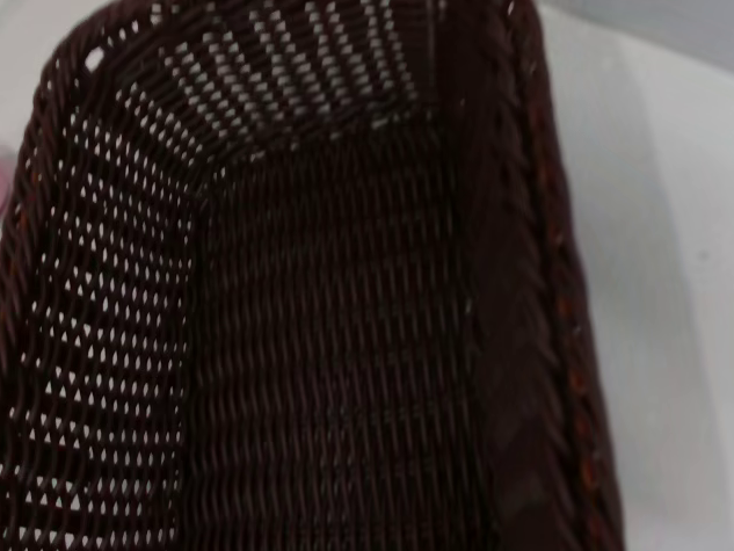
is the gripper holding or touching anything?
no gripper in view, so can't tell
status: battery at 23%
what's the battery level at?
23%
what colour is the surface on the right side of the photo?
white or light grey
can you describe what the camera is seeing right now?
the camera is looking down into an empty dark brown woven basket that fills most of the view. light shows through the gaps in its sides, and it's sitting on a pale, whitish surface. a bit of something pink is just visible at the left edge.
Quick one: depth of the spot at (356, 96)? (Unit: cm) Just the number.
35.3
